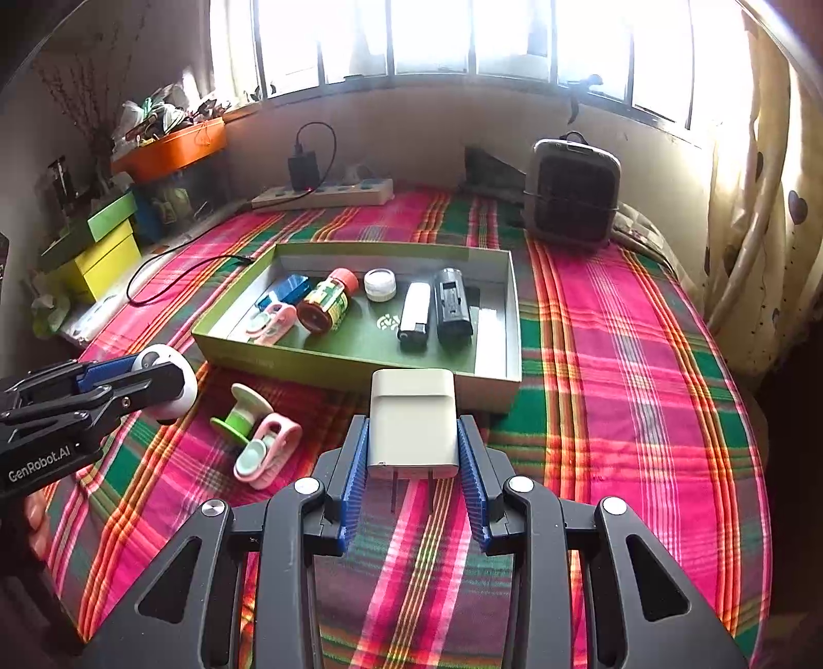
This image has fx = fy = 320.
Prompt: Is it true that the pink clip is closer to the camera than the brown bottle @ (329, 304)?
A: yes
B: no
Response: A

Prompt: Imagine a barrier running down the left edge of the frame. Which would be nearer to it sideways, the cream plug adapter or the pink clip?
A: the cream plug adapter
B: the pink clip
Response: B

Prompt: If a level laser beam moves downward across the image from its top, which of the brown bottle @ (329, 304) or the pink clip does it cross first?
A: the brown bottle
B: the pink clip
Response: A

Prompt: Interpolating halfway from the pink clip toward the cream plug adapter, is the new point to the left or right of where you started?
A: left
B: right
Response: B

